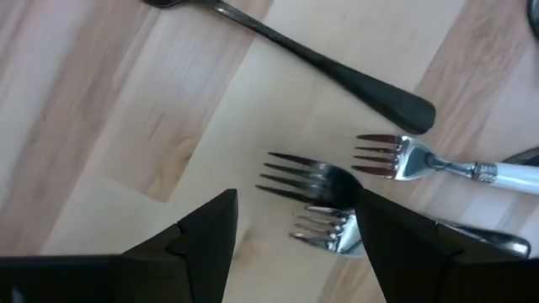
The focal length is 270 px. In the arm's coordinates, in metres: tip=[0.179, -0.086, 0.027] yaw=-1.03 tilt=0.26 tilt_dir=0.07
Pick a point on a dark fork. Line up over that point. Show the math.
Dark fork: pixel (307, 178)
Where the gripper would land: (284, 182)
Gap right in the picture ≈ 0.013 m
Gap up in the picture ≈ 0.002 m
Picture right, in the arm's axes = (cos(yaw), sin(yaw)) = (cos(-1.03), sin(-1.03)) = (0.515, -0.857)
Picture up, in the arm's axes = (-sin(yaw), cos(yaw)) = (0.857, 0.515)
Move = gap right · picture right + gap up · picture up = 0.013 · (0.515, -0.857) + 0.002 · (0.857, 0.515) = (0.008, -0.010) m
New position = tip + move = (0.179, -0.086) + (0.008, -0.010) = (0.187, -0.096) m
Length of the move = √(0.008² + (-0.010)²) = 0.013 m
Already lined up (within 0.02 m)? 0.013 < 0.02, so yes
